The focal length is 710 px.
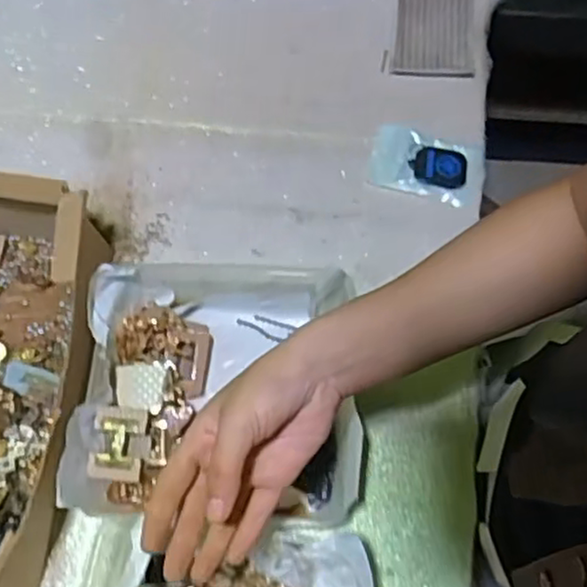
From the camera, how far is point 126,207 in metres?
0.65

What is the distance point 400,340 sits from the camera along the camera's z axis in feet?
1.37

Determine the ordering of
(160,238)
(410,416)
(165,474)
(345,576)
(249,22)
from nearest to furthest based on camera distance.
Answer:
(165,474)
(345,576)
(410,416)
(160,238)
(249,22)

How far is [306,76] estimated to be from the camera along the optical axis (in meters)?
0.70

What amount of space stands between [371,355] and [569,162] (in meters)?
1.18

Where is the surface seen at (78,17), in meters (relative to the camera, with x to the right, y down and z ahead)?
(-0.220, -0.283, 0.730)

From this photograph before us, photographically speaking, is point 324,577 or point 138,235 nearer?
point 324,577

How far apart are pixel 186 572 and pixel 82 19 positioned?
56.6 centimetres

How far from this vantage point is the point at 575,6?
846 millimetres

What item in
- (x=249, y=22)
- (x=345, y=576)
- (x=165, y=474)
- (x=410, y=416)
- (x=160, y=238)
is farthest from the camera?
(x=249, y=22)

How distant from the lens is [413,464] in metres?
0.58

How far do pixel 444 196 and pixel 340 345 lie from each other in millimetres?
284

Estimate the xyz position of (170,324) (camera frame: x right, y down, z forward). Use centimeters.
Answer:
(-9.8, 2.5, 56.6)

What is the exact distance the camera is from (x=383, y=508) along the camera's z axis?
0.56 m

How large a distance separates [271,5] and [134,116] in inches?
7.10

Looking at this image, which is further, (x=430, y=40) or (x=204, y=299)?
(x=430, y=40)

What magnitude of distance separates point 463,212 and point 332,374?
0.29 meters

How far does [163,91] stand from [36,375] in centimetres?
30.2

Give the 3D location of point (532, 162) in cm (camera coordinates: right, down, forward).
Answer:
(48.2, -26.3, 142.0)

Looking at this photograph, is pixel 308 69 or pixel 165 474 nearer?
pixel 165 474

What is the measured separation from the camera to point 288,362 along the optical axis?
412mm

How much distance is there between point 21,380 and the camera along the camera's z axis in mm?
556

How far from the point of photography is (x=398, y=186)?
650 millimetres
